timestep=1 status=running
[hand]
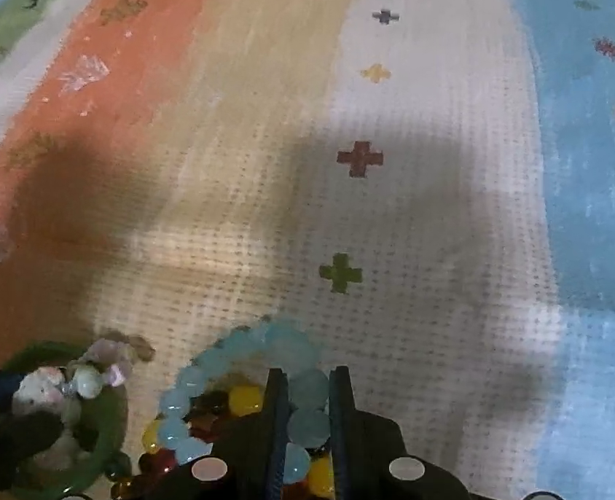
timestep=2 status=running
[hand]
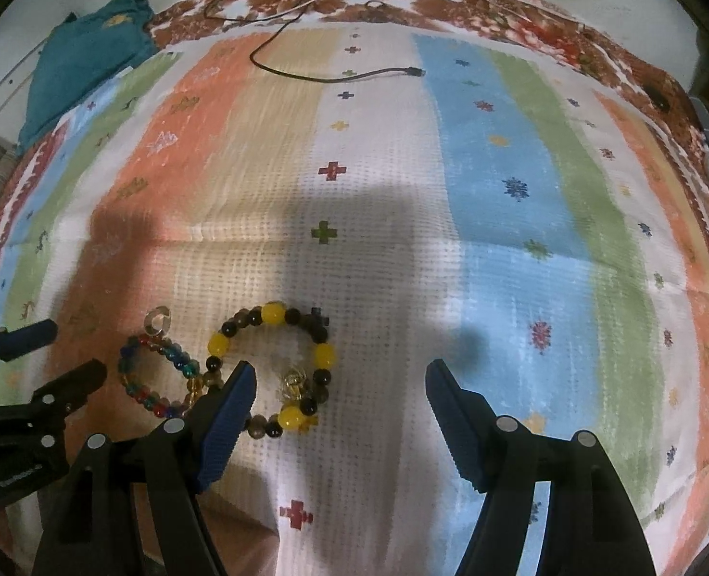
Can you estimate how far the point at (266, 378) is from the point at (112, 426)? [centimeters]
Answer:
~12.7 centimetres
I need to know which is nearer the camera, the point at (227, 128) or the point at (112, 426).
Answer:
the point at (112, 426)
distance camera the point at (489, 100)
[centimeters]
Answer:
~25.2 centimetres
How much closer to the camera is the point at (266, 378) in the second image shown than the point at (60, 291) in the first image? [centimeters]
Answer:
3.1 centimetres
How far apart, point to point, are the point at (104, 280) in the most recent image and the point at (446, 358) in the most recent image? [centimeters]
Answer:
~25.8 centimetres
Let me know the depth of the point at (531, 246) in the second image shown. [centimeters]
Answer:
~17.9 centimetres
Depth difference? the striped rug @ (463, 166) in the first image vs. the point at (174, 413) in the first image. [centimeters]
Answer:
~3.9 centimetres
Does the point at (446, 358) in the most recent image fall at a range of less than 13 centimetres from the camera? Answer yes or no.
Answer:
no
